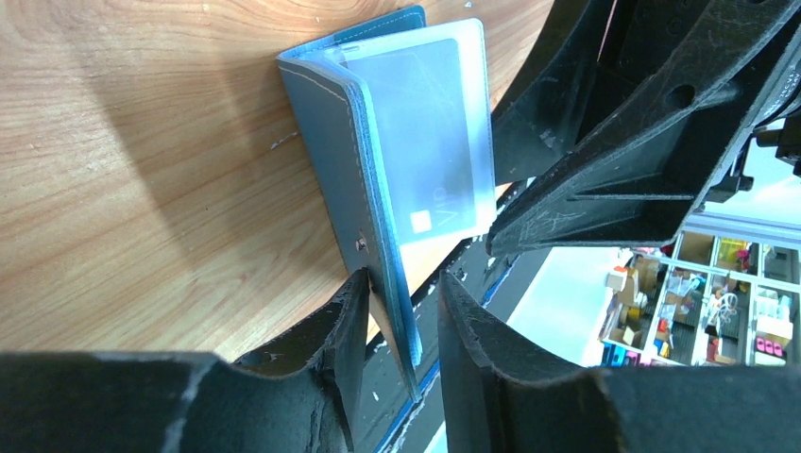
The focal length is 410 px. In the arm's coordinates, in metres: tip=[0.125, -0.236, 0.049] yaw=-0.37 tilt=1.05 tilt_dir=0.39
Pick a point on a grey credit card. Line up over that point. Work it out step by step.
Grey credit card: pixel (416, 92)
Where the gripper would land: (321, 253)
Offset right in the picture: about 0.001 m
Offset up in the picture: about 0.065 m
Picture right, in the arm's axes = (cos(yaw), sin(yaw)) = (cos(-0.37), sin(-0.37)) = (0.932, -0.362)
Picture up, in the arm's axes = (-sin(yaw), cos(yaw)) = (0.362, 0.932)
Move = offset right * picture right + offset up * picture up = 0.001 * (0.932, -0.362) + 0.065 * (0.362, 0.932) = (0.024, 0.060) m
Goal = tip + move = (0.125, -0.236) + (0.024, 0.060) = (0.149, -0.176) m
Distance to move = sqrt(0.024^2 + 0.060^2) = 0.065 m
Already lined up (within 0.02 m)? 0.065 >= 0.02, so no
